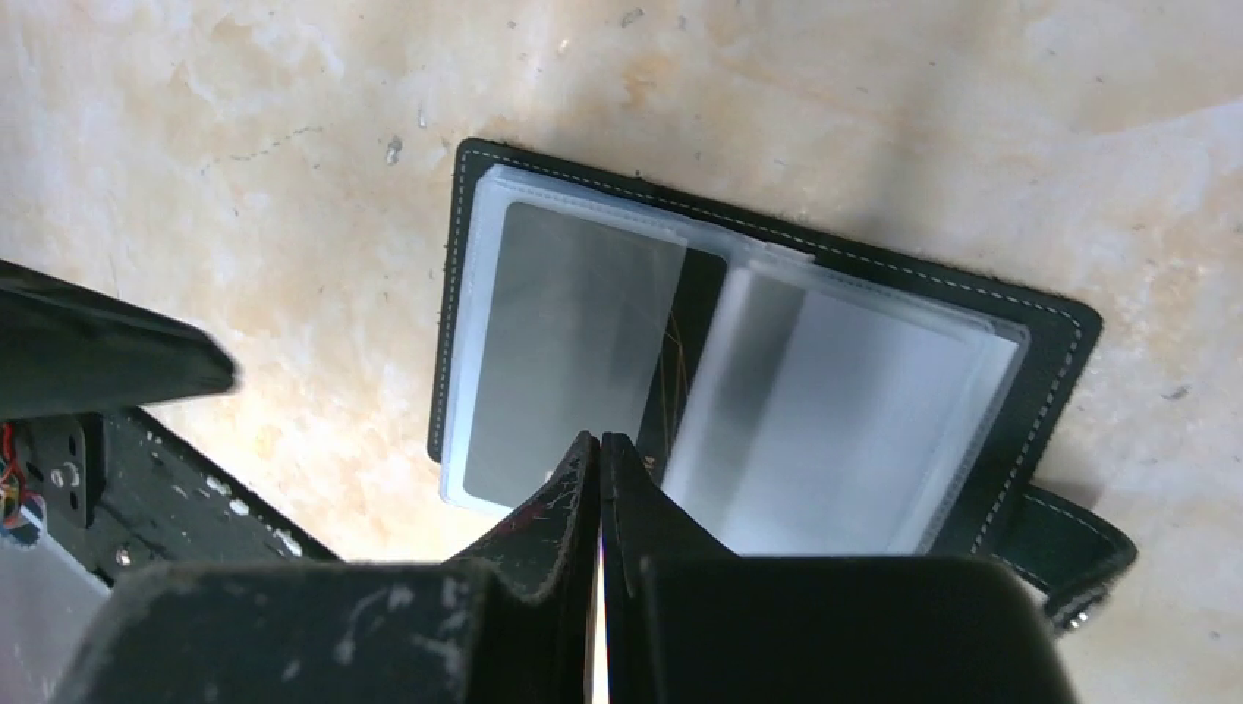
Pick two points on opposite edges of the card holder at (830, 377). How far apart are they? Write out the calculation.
Actual size ≈ 16.3 cm
Edges: (441, 317), (1046, 439)
Apparent size = sqrt((1046 - 441)^2 + (439 - 317)^2) = 617 px
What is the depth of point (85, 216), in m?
0.278
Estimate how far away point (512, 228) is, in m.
0.175
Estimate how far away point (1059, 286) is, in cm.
12.9
